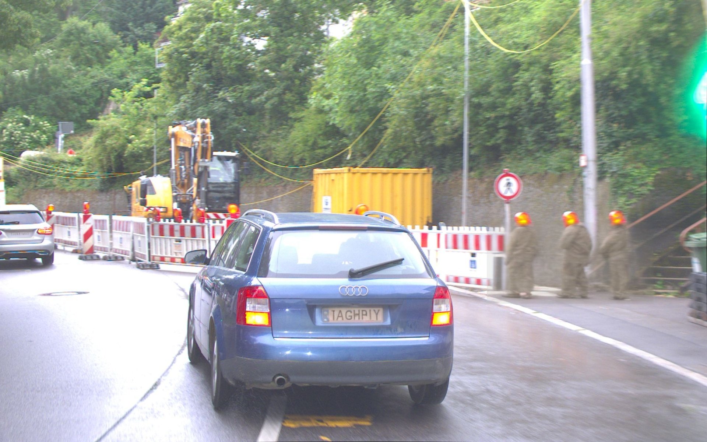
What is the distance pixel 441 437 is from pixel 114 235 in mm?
25199

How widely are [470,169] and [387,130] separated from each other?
17.6 ft

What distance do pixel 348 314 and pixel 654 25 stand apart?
1485 centimetres

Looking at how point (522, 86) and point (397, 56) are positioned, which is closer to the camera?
point (522, 86)

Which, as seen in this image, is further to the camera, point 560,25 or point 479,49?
point 479,49

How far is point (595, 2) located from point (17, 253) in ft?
47.0

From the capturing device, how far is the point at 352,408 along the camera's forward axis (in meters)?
9.19

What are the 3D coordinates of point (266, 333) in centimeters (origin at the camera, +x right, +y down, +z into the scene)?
(-54, 74, 802)

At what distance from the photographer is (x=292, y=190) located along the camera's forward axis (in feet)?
141

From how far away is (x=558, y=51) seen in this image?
2432 cm

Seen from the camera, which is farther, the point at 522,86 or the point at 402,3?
the point at 402,3

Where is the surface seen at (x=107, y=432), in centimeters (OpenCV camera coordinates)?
(-160, 141, 830)

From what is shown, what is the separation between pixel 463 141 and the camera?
30.0 m

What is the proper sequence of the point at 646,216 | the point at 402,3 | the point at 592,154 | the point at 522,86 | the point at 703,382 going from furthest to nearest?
the point at 402,3 → the point at 522,86 → the point at 592,154 → the point at 646,216 → the point at 703,382

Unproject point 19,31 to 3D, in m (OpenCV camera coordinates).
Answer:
(-6.24, -3.46, 23.71)

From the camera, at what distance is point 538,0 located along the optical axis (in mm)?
27920

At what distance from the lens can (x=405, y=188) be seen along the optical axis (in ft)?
98.3

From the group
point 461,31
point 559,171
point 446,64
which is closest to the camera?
point 559,171

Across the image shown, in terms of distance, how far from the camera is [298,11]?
43096 millimetres

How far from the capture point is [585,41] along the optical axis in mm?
23874

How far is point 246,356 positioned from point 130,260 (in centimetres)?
2331

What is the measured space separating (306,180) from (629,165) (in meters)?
21.6

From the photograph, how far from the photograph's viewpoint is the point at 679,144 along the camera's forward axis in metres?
21.8
